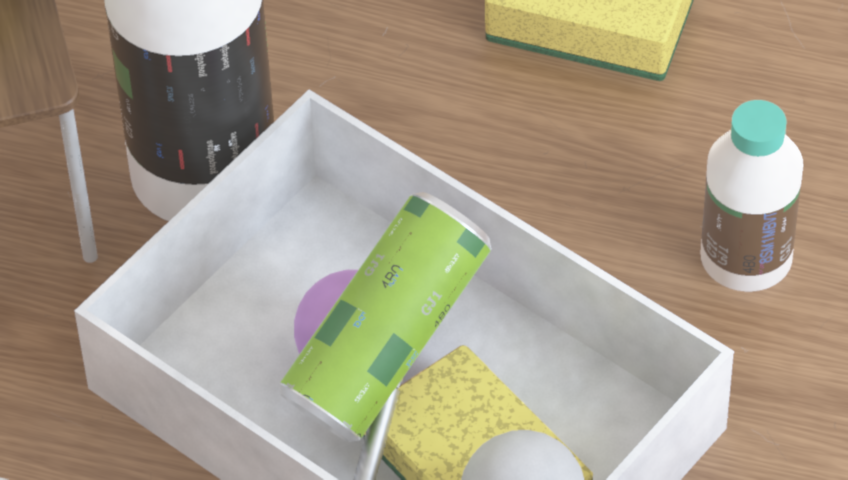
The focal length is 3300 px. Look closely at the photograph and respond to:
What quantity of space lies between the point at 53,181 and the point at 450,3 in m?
0.273

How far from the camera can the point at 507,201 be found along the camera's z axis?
1.943m

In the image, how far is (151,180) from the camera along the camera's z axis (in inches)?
75.44

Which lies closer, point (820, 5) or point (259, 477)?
point (259, 477)

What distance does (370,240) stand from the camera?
1.924 meters

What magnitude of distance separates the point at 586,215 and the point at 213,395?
0.817 ft

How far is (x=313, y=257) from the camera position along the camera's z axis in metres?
1.917

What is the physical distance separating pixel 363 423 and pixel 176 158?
217 mm

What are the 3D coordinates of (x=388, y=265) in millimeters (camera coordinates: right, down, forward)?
(-19, 14, 1768)

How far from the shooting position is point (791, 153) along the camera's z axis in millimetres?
1835

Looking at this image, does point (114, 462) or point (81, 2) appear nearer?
point (114, 462)

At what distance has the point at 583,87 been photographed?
1994 mm

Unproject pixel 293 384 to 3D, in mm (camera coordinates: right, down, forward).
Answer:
(-70, 77, 1762)

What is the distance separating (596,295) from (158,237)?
0.807 ft

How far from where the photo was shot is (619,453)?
6.004 feet

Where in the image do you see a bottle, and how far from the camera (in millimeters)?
[751, 200], 1832 millimeters

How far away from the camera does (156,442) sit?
1845mm

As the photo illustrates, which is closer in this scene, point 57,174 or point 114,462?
point 114,462
